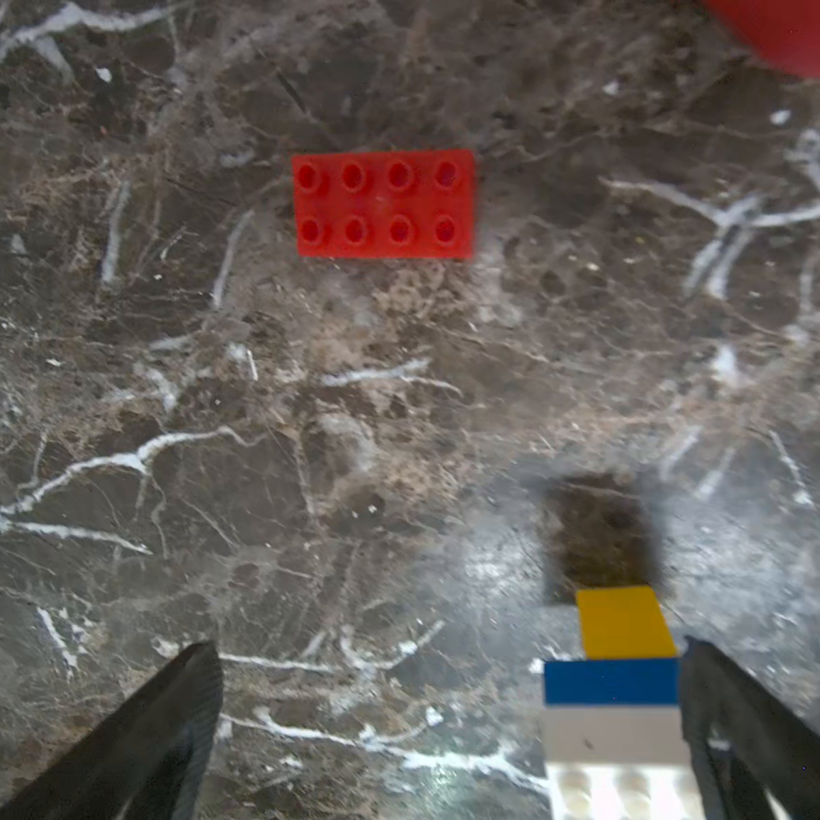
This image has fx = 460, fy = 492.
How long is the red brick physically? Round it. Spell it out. Six centimetres.
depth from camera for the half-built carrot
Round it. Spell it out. Fifteen centimetres.
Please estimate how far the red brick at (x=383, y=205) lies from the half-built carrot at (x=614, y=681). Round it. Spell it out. Seventeen centimetres.
